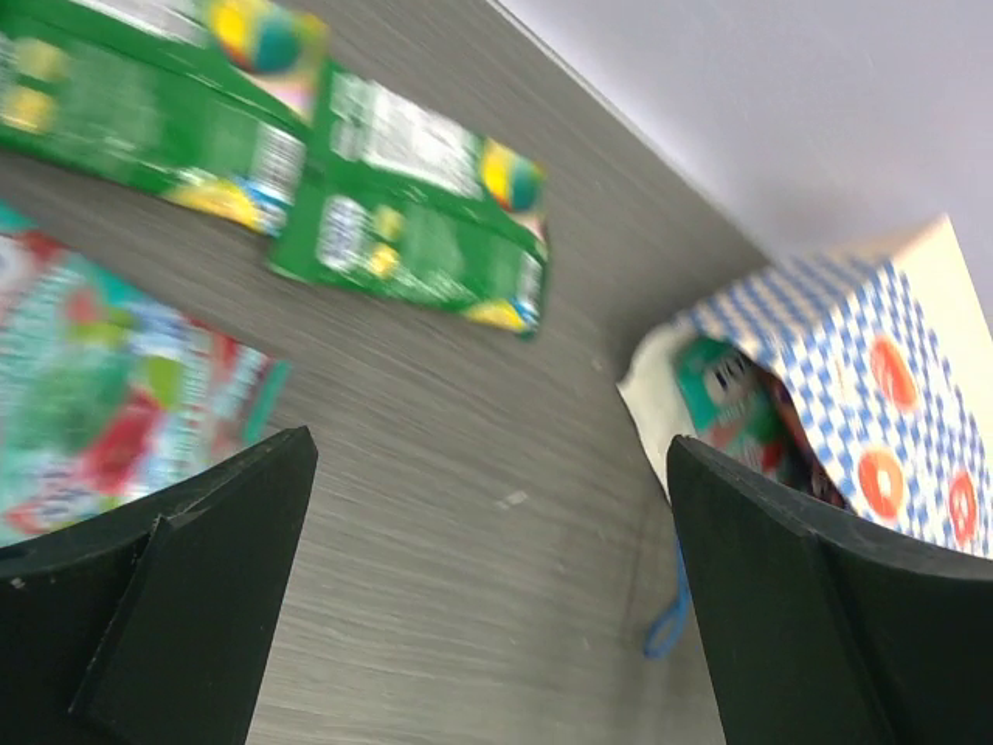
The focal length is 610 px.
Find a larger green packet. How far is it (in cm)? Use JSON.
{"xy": [415, 210], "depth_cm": 34.6}
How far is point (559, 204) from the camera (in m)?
0.454
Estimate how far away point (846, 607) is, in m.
0.074
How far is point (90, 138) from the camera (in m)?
0.266
